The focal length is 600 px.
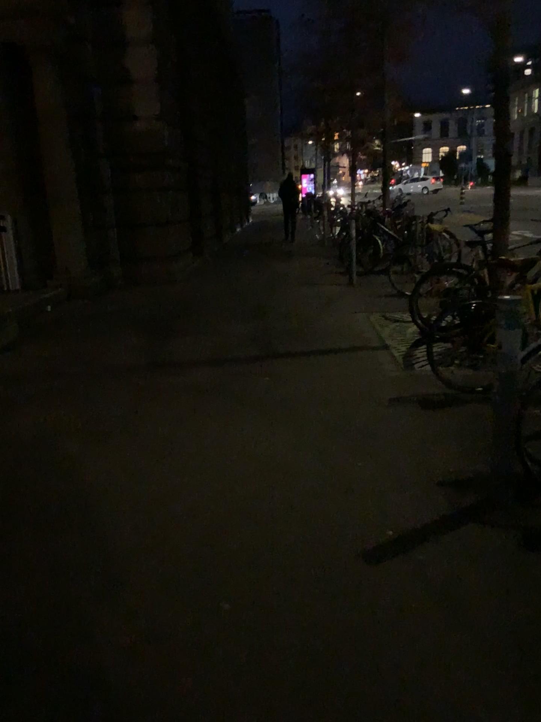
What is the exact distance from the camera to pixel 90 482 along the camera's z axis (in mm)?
3027

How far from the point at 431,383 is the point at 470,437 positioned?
3.16 ft

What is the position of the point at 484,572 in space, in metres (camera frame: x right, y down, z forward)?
(0.81, 0.83, 2.26)

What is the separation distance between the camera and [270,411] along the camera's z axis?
12.8 ft

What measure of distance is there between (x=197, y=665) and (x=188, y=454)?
1.52 m

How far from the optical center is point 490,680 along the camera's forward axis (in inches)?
69.9

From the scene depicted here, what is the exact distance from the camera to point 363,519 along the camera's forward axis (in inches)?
104

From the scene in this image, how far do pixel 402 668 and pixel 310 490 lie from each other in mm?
1137

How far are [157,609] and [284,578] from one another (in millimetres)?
480

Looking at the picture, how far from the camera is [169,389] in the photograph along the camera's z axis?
434cm

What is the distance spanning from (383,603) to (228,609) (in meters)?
0.55

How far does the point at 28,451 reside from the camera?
340 centimetres

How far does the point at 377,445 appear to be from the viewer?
3.38 meters

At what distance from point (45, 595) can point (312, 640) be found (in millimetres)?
995

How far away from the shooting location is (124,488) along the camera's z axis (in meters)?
2.96

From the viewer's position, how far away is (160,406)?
4.02 metres

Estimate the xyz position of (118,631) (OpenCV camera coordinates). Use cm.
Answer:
(-51, 93, 200)

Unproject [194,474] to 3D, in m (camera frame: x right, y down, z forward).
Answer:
(-0.39, 0.62, 3.08)
